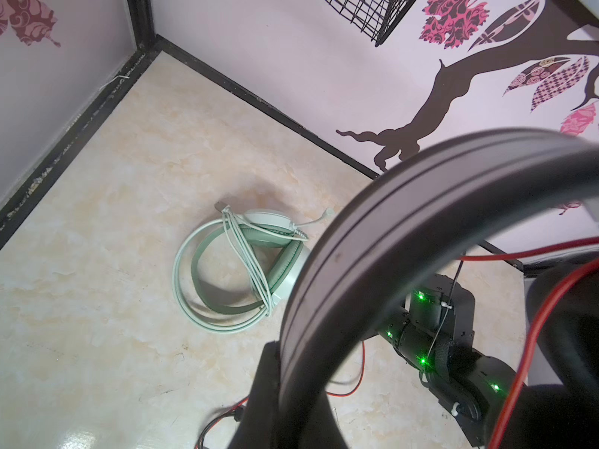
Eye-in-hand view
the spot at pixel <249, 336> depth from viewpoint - 44 centimeters
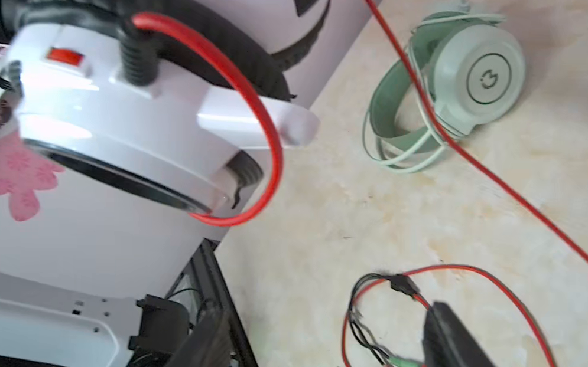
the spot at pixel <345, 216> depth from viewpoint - 55 centimeters
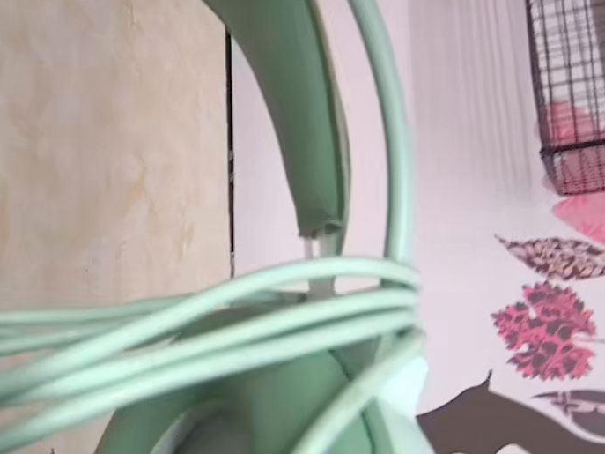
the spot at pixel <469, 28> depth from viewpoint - 72 centimeters
